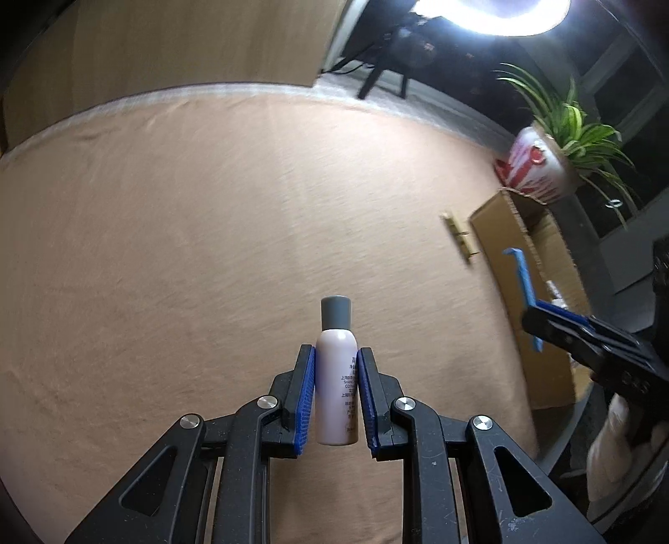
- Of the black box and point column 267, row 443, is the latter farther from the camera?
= not visible
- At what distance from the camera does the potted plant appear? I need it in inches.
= 12.3
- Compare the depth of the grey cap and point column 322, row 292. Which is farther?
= point column 322, row 292
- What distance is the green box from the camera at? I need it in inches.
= not found
